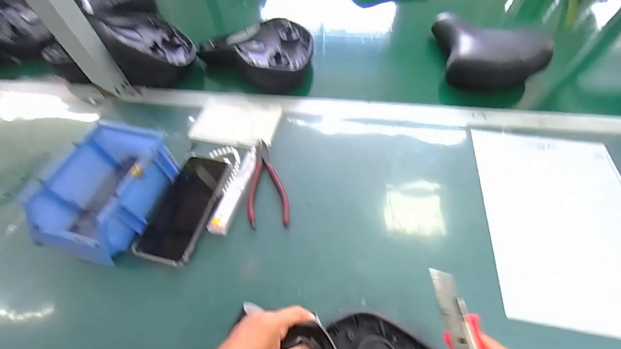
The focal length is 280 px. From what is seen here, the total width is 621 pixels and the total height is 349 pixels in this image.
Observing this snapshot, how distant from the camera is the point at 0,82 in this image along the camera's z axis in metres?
0.718

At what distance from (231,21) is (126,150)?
0.757 meters

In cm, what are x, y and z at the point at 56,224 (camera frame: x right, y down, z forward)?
(-35.3, 7.0, 38.4)

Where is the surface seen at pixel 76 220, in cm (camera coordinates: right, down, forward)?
(-34.2, 6.7, 40.4)

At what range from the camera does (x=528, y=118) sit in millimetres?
496

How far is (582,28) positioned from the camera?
91.6 centimetres

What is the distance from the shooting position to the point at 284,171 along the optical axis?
1.430ft

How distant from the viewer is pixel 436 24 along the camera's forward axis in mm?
637

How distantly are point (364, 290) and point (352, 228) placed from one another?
80 mm

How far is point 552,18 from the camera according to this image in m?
0.959

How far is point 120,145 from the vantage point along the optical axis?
45.5 cm

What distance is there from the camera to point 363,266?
357mm

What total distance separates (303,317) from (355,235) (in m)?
0.131

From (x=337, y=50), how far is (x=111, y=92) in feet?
1.626

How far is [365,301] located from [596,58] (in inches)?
47.68

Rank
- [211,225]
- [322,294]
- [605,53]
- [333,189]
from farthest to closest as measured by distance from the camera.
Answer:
[605,53]
[333,189]
[211,225]
[322,294]

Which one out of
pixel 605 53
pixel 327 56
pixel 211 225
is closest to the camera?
pixel 211 225

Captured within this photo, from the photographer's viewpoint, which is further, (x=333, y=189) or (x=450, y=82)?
(x=450, y=82)

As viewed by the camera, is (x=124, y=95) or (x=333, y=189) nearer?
(x=333, y=189)

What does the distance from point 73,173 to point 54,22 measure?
0.251 meters

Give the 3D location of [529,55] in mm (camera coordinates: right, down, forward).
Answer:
(400, -218, 503)

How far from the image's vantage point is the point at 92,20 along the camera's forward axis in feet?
1.596

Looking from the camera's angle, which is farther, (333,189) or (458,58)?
(458,58)
